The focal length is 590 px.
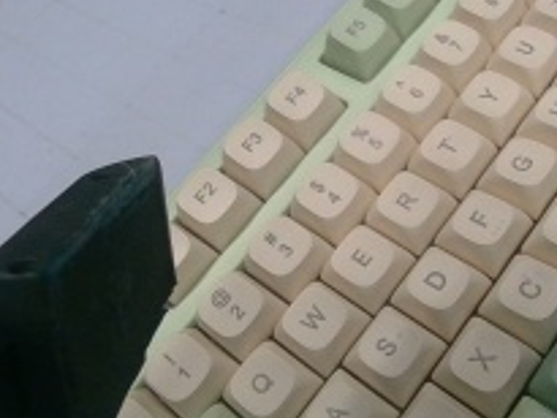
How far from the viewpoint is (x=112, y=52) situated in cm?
28.2

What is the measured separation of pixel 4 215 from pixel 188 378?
14.5 cm

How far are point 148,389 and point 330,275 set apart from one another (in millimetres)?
52

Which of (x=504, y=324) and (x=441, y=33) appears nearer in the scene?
(x=504, y=324)

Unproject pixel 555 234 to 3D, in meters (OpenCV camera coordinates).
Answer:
(0.063, 0.006, 0.128)

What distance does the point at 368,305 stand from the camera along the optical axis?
139 millimetres

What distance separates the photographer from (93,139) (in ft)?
0.834

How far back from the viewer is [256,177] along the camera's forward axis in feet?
0.535

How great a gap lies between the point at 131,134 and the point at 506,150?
156 mm

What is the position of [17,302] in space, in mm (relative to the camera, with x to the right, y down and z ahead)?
(-30, 11, 73)

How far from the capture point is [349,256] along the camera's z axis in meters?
0.144

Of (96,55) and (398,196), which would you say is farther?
(96,55)

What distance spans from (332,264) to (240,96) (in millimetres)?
112

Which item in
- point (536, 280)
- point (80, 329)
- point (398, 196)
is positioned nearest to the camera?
point (80, 329)

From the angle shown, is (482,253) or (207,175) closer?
(482,253)

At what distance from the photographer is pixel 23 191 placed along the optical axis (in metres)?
0.253

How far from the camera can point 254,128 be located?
6.60 inches

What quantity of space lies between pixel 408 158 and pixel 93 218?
94 millimetres

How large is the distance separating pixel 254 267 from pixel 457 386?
58 millimetres

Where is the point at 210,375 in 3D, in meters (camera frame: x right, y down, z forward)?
(-0.015, 0.039, 0.140)

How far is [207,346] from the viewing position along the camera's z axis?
144mm

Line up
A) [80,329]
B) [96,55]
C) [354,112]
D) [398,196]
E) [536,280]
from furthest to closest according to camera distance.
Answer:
[96,55] → [354,112] → [398,196] → [536,280] → [80,329]

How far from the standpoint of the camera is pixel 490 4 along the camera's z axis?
16.6 cm
